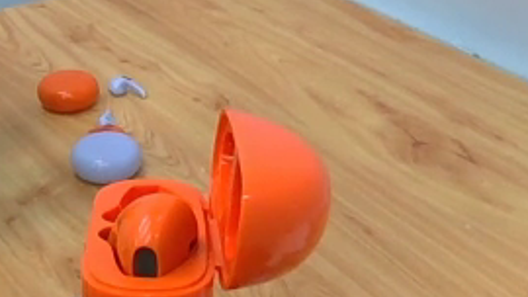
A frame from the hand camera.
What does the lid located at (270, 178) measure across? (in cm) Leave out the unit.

1.9

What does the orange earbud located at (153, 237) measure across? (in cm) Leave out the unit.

1.3

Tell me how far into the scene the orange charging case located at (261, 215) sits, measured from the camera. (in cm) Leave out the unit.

10.7

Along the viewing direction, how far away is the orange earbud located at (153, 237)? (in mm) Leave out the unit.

111

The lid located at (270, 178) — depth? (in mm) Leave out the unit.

110

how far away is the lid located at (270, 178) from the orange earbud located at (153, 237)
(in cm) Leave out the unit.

1.9

